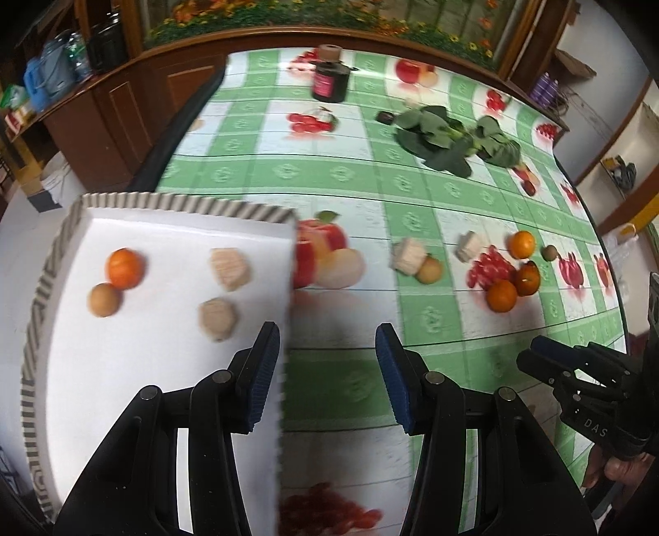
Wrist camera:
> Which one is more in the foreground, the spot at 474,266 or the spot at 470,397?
The spot at 470,397
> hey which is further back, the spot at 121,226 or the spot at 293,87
The spot at 293,87
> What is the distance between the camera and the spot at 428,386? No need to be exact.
~7 centimetres
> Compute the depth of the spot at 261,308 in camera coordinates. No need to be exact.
~18 centimetres
